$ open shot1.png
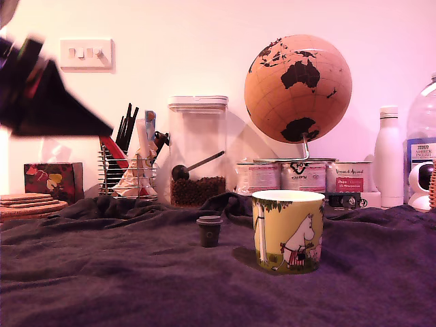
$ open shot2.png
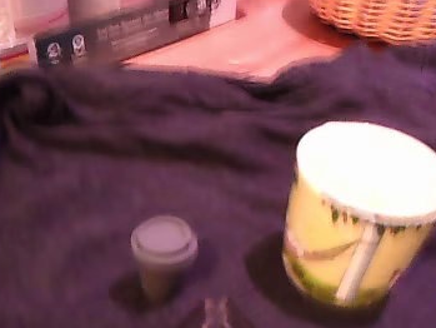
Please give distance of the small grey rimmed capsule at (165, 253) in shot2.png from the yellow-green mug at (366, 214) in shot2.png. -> ~0.105 m.
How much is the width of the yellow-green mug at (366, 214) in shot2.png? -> ~0.076 m.
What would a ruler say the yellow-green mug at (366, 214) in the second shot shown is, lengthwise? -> ~0.110 m.
